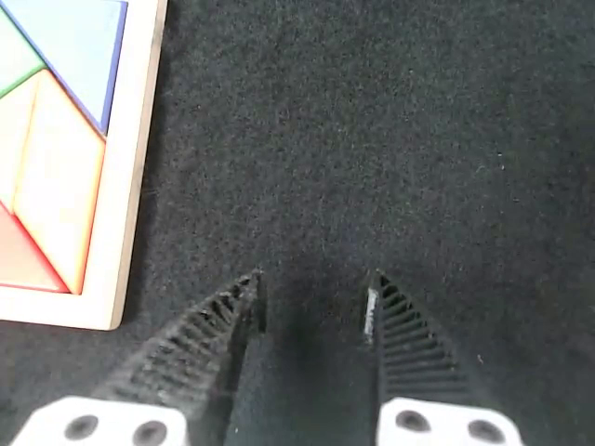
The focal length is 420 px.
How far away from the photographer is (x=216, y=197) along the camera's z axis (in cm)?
14.7

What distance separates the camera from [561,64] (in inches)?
5.89

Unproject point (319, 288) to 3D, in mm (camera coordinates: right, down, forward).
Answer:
(9, 25, 144)

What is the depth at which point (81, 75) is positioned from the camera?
148 millimetres

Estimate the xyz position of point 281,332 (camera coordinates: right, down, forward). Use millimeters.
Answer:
(-4, 39, 143)

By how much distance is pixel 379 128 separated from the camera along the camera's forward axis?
149 millimetres

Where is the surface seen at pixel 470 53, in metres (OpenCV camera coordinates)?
(0.064, -0.058, 0.151)

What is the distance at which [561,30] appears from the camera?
151mm

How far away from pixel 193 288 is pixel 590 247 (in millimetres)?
136

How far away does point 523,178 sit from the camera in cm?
14.7

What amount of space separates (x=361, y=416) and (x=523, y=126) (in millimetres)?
114

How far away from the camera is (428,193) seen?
0.482ft

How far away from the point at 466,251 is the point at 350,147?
54 mm

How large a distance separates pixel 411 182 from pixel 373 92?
1.37 inches

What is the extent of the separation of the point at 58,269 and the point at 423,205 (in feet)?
0.41

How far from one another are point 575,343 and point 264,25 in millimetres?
153

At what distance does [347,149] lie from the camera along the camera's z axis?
149 mm

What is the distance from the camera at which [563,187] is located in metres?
0.15
